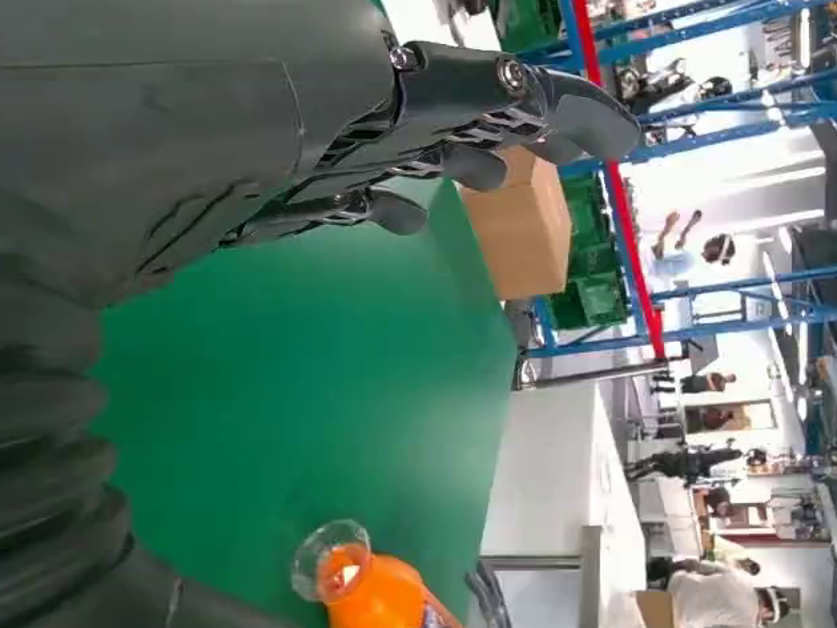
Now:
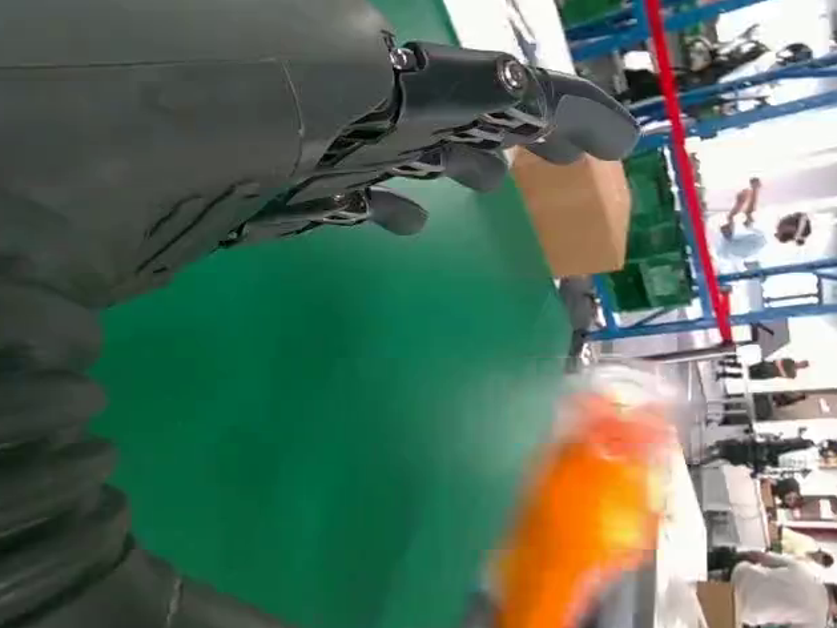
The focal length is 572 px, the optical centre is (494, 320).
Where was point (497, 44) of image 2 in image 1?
hidden
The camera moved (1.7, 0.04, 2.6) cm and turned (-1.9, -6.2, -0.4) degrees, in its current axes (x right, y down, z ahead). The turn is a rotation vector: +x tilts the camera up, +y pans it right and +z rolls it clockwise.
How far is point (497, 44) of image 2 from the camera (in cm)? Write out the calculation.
Match in image 1: hidden, so can't triangulate
Depth ≈ 85.3 cm
